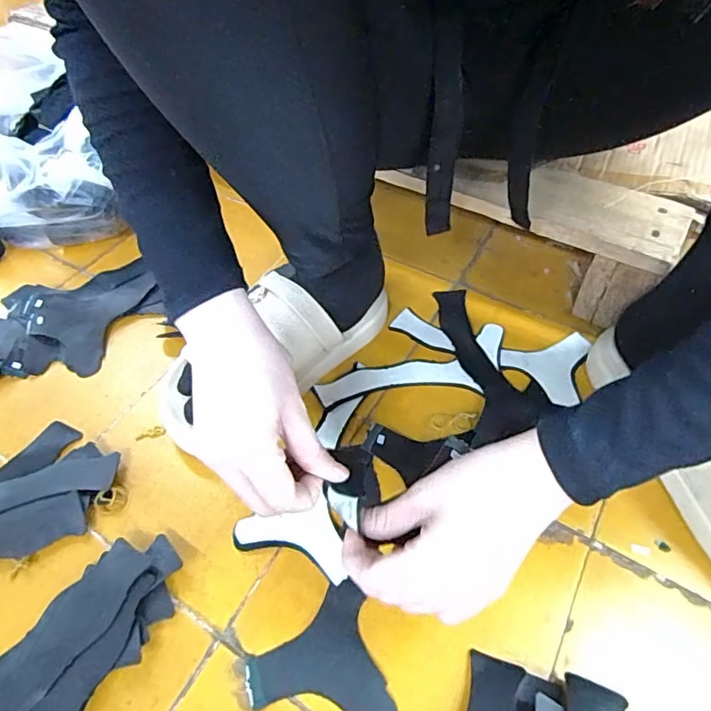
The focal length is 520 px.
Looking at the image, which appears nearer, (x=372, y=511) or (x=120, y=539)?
(x=372, y=511)

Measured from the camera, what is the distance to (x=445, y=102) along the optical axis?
37.4cm

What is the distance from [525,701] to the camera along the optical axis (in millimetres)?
357

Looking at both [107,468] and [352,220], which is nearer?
[352,220]

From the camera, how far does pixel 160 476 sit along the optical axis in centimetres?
45.9

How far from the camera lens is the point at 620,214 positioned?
19.01 inches

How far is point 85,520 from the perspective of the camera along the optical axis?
0.43 m

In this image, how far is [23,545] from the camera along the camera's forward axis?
42.0 cm

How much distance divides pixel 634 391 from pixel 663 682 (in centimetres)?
21.6

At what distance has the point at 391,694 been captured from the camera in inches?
14.50

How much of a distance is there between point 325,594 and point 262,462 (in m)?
0.16

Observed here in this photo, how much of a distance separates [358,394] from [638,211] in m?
0.31

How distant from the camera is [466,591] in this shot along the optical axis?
315mm

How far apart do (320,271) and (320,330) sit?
0.07 m

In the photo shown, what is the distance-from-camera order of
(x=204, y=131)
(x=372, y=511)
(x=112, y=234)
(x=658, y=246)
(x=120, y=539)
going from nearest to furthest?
(x=204, y=131) < (x=372, y=511) < (x=120, y=539) < (x=658, y=246) < (x=112, y=234)

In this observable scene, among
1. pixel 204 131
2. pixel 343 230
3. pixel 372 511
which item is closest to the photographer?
pixel 204 131

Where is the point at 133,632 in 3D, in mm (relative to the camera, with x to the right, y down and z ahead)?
(-156, 188, 376)

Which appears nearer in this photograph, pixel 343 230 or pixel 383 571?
pixel 383 571

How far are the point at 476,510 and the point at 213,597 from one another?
21.8cm

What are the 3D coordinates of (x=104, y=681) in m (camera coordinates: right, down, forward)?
(-0.171, 0.216, 0.369)

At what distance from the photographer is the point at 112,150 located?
11.97 inches

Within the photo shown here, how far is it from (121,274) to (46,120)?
243 mm

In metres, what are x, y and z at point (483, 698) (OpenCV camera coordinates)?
(0.078, 0.212, 0.359)
